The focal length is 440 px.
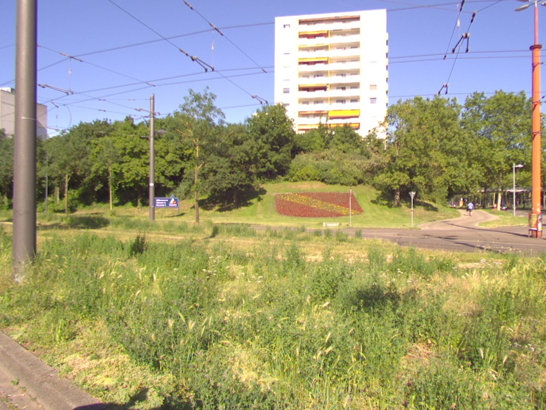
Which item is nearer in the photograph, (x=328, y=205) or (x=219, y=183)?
(x=219, y=183)

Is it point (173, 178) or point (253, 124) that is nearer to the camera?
point (253, 124)

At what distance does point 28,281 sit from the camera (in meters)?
6.76

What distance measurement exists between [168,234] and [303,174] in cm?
3394

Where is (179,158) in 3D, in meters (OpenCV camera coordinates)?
(-11.77, -5.74, 56.78)

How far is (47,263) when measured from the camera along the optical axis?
831 cm

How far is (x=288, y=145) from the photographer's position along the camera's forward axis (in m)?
53.3

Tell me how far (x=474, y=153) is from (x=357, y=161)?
23.6 meters

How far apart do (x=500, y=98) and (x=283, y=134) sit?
39230mm

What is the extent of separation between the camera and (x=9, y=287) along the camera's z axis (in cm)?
688

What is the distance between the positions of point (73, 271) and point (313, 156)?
50.9 meters

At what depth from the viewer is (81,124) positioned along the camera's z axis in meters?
64.4

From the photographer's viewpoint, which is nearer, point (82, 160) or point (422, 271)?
point (422, 271)

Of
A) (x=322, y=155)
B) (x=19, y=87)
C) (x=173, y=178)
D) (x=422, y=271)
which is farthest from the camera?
(x=173, y=178)

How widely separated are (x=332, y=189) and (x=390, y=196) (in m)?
6.84

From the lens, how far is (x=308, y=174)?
177 ft

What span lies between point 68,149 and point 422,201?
40.2 metres

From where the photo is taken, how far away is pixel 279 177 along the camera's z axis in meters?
53.7

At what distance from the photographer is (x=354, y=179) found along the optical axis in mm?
52763

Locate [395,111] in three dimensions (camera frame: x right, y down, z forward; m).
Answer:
(12.79, -9.53, 45.29)

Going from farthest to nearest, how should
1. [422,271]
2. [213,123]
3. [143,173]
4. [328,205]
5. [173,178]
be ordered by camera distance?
[173,178], [143,173], [328,205], [213,123], [422,271]

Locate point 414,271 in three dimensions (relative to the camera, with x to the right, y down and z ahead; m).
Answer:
(2.86, 1.31, 8.78)

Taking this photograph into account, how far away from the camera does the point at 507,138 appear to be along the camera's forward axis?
6749cm
